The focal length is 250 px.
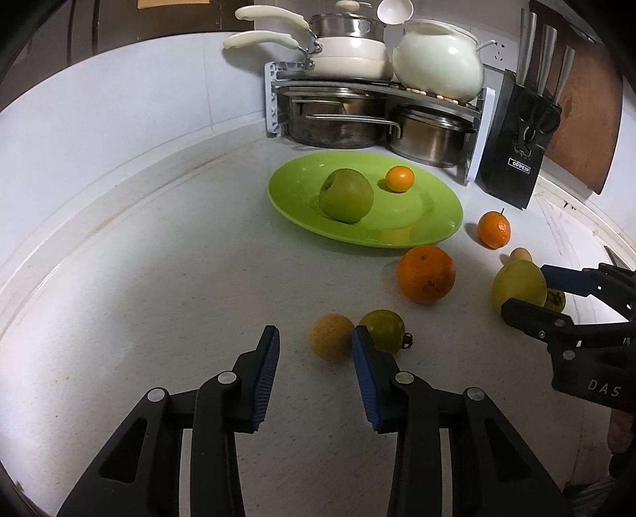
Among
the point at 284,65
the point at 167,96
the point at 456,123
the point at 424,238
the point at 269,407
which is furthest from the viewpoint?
the point at 284,65

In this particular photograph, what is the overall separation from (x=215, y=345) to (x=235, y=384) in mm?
81

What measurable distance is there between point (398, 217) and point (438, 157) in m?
0.229

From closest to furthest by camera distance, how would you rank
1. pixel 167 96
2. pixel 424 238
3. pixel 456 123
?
pixel 424 238
pixel 167 96
pixel 456 123

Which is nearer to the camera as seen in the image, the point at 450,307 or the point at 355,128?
the point at 450,307

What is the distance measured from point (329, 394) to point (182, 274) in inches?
5.90

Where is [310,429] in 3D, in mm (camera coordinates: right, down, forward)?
(-2, 84, 109)

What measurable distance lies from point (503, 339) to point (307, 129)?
422 mm

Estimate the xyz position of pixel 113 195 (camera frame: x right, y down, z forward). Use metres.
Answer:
(-0.283, -0.104, 0.243)

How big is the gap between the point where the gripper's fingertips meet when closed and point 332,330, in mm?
10

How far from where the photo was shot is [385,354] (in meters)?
0.091

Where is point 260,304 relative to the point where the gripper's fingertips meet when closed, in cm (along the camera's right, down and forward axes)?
(-3.8, -1.0, 3.5)

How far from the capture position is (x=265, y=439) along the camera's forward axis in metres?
0.104

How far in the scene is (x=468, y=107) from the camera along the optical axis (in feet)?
0.836

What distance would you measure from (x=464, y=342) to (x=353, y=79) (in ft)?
1.319

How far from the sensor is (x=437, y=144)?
0.342 metres

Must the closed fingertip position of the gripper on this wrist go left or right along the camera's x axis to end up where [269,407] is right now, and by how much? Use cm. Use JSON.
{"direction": "left", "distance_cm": 2.5}

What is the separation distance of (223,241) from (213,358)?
11.5 centimetres

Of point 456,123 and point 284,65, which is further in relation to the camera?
point 284,65

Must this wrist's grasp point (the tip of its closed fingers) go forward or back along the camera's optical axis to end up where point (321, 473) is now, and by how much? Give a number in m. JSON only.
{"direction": "back", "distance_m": 0.039}

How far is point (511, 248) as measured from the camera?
8.58 inches

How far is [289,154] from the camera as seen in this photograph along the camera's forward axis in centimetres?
38.0

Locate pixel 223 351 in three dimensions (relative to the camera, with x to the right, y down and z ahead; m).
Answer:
(-0.057, 0.051, 0.140)

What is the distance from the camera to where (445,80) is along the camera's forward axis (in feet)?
0.760

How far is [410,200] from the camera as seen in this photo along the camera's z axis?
263 millimetres

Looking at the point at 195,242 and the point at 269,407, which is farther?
the point at 195,242

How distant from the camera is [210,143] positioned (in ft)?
1.158
